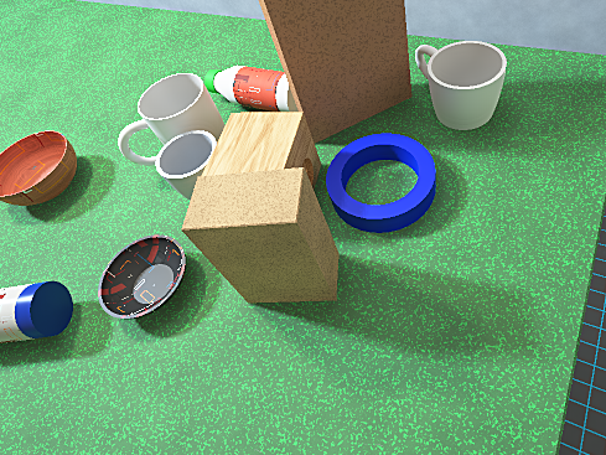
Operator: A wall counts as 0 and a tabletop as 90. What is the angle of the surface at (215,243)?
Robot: 0°
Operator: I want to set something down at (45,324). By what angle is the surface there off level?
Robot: 90°
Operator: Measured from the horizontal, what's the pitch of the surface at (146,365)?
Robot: 0°
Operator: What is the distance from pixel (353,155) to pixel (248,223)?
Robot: 0.185 m
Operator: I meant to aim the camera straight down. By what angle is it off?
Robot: 36°
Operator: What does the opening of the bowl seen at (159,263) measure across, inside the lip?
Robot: 0.080 m
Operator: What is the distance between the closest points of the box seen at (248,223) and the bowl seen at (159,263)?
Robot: 0.058 m
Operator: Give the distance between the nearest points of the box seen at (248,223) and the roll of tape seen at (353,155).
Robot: 0.031 m
